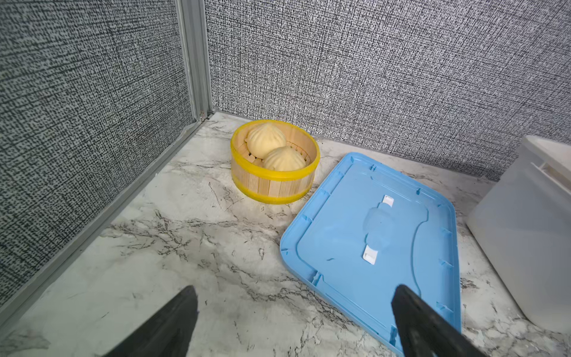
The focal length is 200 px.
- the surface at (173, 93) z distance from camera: 45.6 centimeters
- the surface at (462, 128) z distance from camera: 53.1 centimeters
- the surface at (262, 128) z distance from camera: 37.1 centimeters
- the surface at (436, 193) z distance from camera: 43.0 centimeters
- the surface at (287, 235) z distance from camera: 29.3 centimeters
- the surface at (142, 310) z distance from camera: 21.2 centimeters
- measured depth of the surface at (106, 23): 28.4 centimeters
